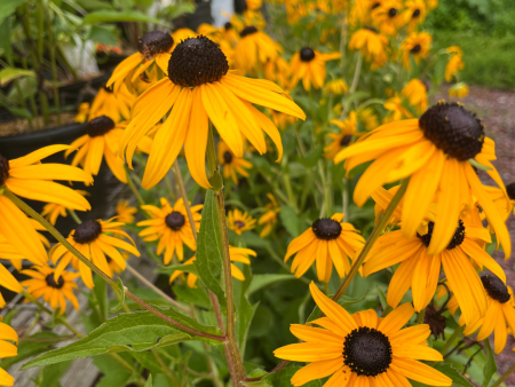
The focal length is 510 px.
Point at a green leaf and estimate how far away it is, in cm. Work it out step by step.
Position in the image: (126, 337)
Endpoints: (23, 366), (215, 328)
Apparent span = √((215 − 23)² + (366 − 328)²) = 196 px
True span ≈ 8.2 cm
Distance from the camera = focal length × true span / apparent span = 510 × 8.2 / 196 = 21.3 cm
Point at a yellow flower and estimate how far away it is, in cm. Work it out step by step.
Position in the image: (199, 105)
Endpoints: (121, 140), (279, 87)
Apparent span = √((279 − 121)² + (140 − 87)²) = 167 px
True span ≈ 6.6 cm
Distance from the camera = focal length × true span / apparent span = 510 × 6.6 / 167 = 20.2 cm
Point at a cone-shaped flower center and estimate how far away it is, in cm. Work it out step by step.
Position in the image: (453, 129)
Endpoints: (426, 111), (481, 148)
Apparent span = √((481 − 426)² + (148 − 111)²) = 66 px
True span ≈ 2.2 cm
Distance from the camera = focal length × true span / apparent span = 510 × 2.2 / 66 = 17.0 cm
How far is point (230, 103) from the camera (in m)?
0.199
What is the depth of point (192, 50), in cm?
20.2
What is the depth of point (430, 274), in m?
0.204
